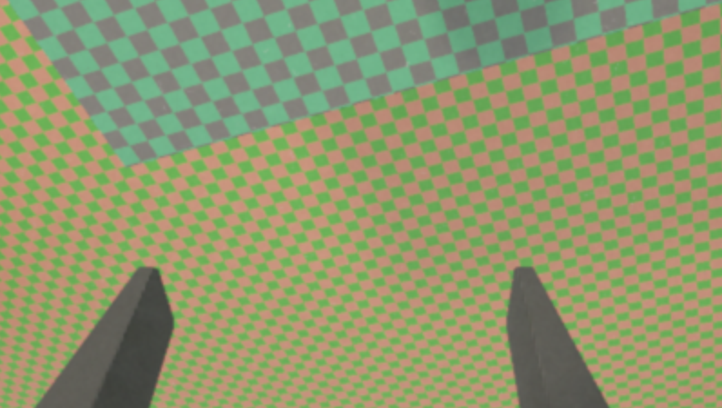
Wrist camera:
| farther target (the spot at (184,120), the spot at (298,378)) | the spot at (298,378) |
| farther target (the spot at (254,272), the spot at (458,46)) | the spot at (254,272) |
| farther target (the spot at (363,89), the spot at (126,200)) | the spot at (126,200) |
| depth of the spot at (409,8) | 19.0 in |
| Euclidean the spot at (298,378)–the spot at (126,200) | 30.2 in |
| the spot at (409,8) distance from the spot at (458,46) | 1.9 in |
